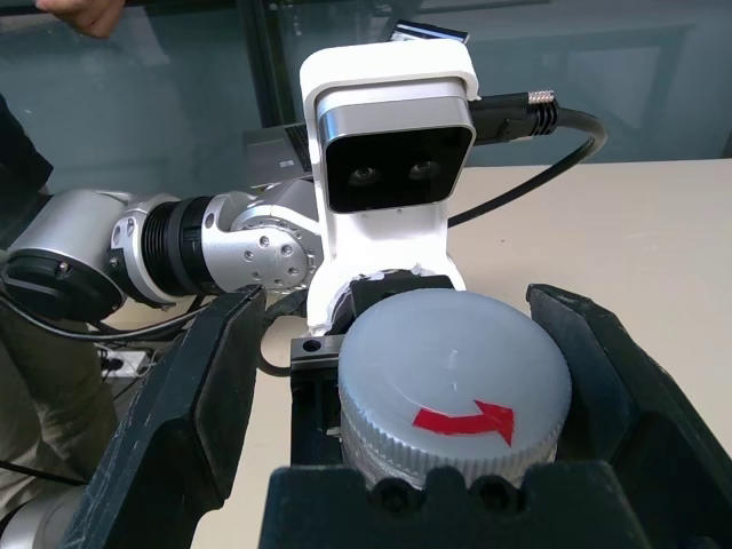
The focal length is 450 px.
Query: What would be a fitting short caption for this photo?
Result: Robot grippers around a ribbed lid
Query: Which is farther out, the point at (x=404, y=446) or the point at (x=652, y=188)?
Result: point at (x=652, y=188)
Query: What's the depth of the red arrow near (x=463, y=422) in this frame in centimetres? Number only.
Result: 9.2
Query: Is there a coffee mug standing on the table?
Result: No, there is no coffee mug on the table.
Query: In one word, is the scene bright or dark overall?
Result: Bright
